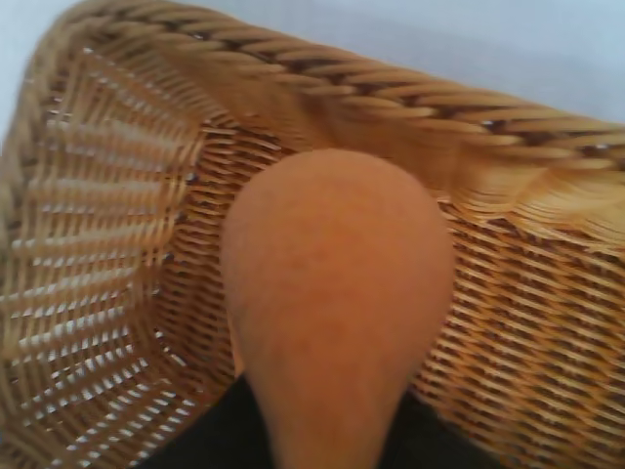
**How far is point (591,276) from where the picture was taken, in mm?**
roughly 205 mm

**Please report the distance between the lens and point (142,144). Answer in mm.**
roughly 227 mm

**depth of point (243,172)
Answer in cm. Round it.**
roughly 24 cm

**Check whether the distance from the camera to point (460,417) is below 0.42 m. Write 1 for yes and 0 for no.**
1

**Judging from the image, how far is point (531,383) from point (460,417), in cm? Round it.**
roughly 3 cm

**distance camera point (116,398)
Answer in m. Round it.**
roughly 0.24 m

